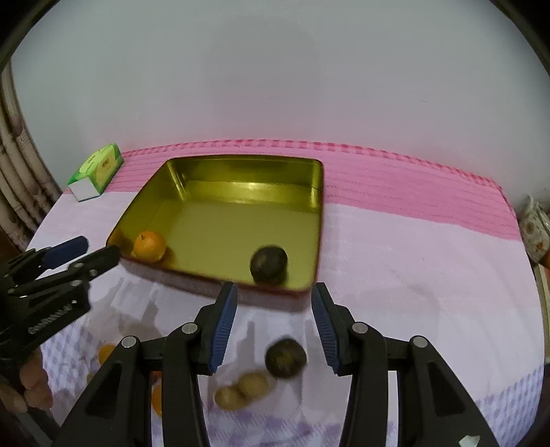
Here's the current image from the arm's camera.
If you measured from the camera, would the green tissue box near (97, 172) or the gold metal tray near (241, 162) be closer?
the gold metal tray
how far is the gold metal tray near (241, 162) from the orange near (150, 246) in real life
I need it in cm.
roughly 16.2 cm
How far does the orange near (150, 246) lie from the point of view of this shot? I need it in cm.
roughly 20.8 cm
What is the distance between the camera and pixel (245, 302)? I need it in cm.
roughly 18.8 cm
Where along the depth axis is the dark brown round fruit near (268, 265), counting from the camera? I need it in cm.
roughly 18.7 cm
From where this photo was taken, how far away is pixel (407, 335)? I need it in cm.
roughly 15.5 cm
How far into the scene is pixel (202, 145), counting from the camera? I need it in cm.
roughly 39.2 cm
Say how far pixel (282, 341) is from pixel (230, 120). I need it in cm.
roughly 37.8 cm
